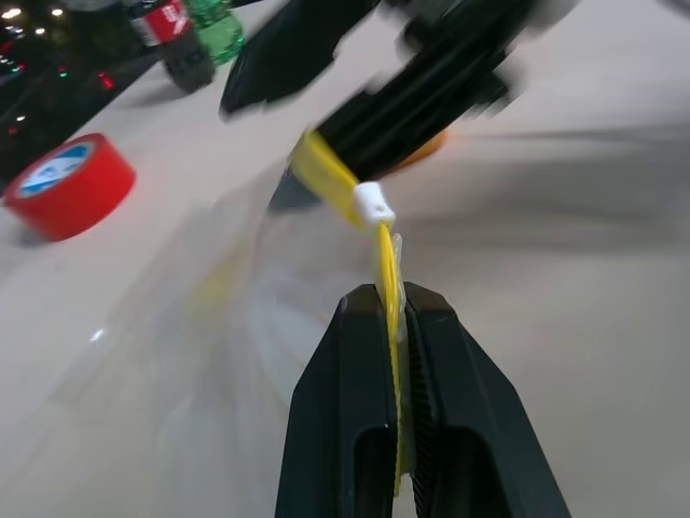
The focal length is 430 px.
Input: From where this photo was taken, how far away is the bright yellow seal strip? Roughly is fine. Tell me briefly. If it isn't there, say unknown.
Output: Roughly 8 centimetres.
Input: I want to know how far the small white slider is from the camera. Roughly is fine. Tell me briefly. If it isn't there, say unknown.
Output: It's about 11 centimetres away.
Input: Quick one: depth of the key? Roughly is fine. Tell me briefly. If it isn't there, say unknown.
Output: unknown
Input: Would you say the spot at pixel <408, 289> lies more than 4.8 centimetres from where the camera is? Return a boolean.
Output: true
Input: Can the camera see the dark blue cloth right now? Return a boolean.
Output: false
